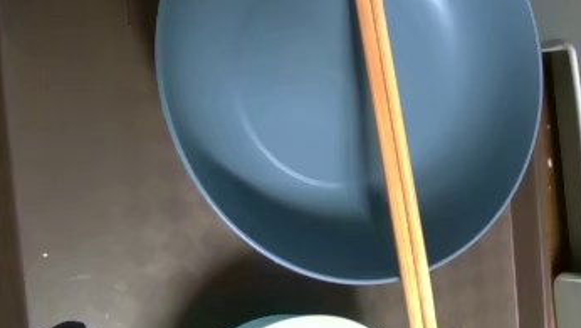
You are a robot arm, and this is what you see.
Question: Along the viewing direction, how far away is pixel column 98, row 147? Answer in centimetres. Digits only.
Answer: 25.5

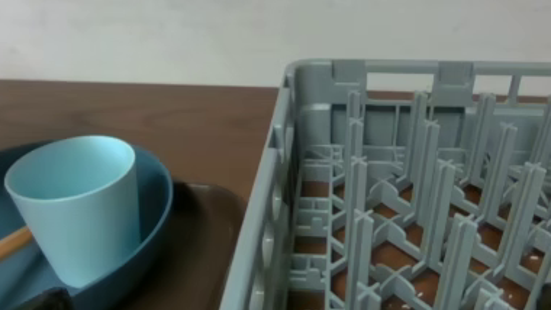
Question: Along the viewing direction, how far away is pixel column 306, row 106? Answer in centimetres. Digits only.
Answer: 44.0

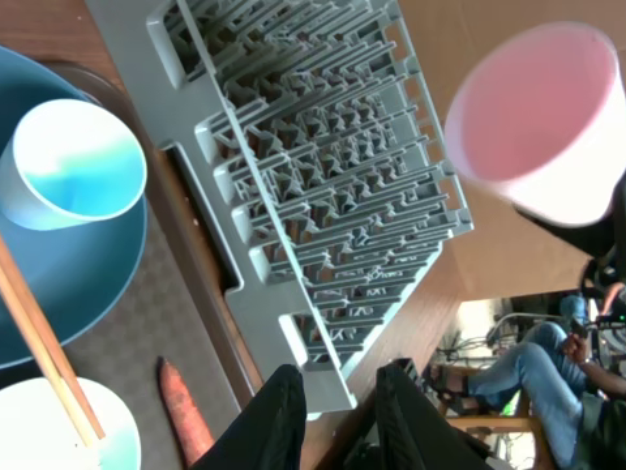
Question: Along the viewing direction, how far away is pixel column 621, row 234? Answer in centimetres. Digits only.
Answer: 20.5

